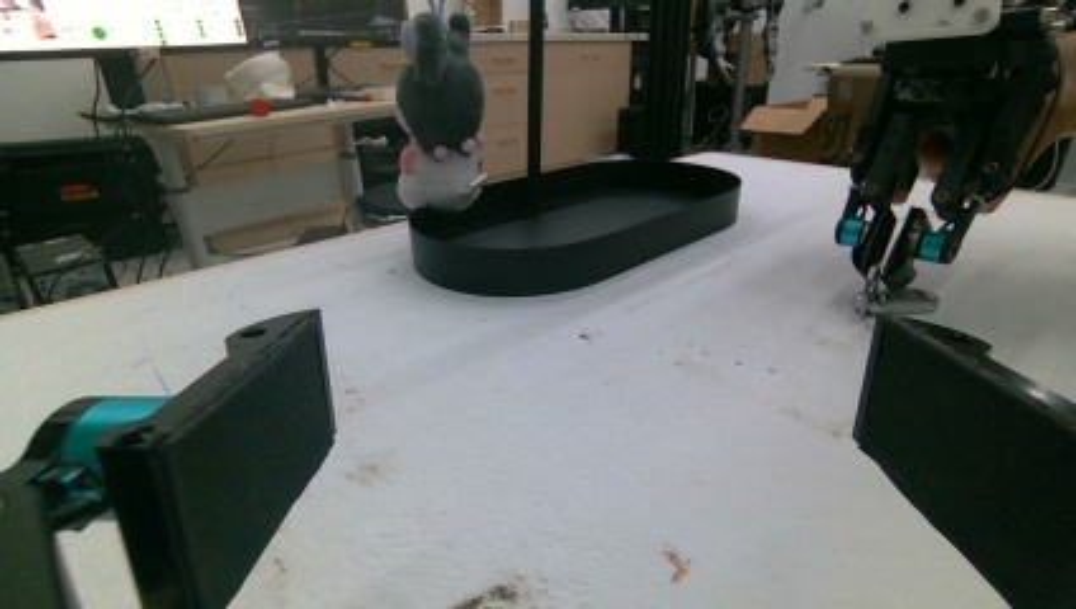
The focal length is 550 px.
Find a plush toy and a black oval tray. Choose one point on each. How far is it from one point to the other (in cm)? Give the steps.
Plush toy: pixel (437, 87), depth ≈ 34.0 cm
Black oval tray: pixel (559, 229), depth ≈ 44.1 cm
Gap across the image ≈ 10.9 cm
Depth gap = 44.1 − 34.0 = 10.1 cm
Total distance = √(gap across the image² + depth gap²) = √(10.9² + 10.1²) = 14.9 cm
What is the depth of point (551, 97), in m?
3.079
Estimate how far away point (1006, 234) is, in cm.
40.8
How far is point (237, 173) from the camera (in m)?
1.988
